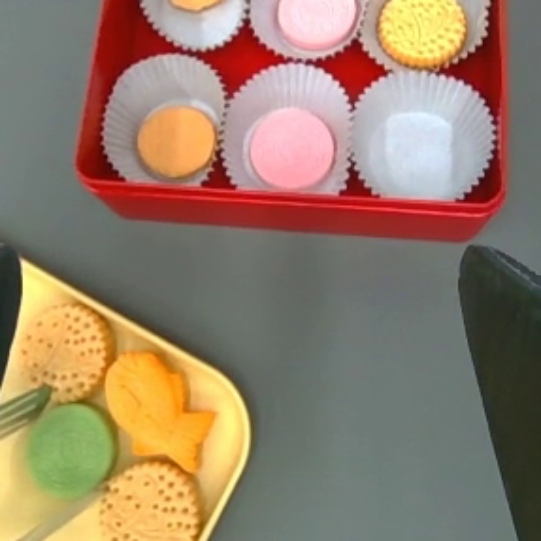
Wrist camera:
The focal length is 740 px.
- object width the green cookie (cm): 4
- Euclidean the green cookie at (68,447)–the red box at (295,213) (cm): 16
